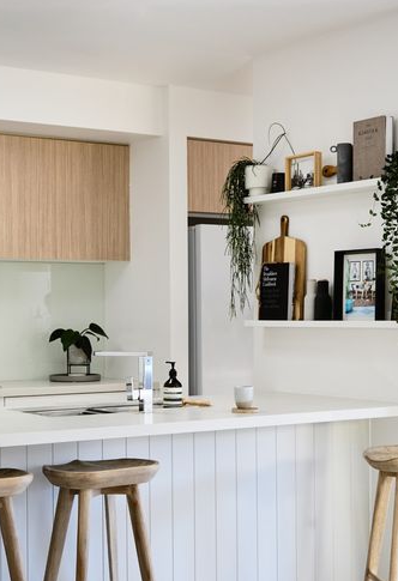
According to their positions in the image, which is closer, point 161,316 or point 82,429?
point 82,429

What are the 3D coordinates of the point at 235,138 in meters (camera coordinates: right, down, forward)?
(0.21, -0.88, 5.71)

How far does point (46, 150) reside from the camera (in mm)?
5586

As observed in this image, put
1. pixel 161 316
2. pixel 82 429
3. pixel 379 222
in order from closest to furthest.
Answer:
pixel 82 429 < pixel 379 222 < pixel 161 316

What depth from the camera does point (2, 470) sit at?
3.12 meters

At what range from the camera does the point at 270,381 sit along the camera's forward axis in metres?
4.85

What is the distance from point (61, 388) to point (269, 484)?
178cm

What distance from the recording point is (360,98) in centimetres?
436

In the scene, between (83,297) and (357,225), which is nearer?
(357,225)

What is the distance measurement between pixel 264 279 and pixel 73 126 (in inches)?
54.8

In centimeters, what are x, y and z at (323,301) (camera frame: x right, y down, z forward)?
(56, 5, 443)

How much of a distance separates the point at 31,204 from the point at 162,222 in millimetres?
733

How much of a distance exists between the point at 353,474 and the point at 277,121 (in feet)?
5.74

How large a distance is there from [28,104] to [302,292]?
5.78 ft

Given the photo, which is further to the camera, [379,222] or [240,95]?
[240,95]

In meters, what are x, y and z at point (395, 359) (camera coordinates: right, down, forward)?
(0.83, 0.29, 4.15)

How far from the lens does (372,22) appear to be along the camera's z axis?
14.1 feet

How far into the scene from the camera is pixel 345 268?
4.32m

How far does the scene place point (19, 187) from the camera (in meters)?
5.50

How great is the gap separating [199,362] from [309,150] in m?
1.44

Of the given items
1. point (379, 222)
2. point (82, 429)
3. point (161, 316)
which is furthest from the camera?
point (161, 316)

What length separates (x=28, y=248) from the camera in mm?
5527

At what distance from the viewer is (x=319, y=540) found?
4110mm
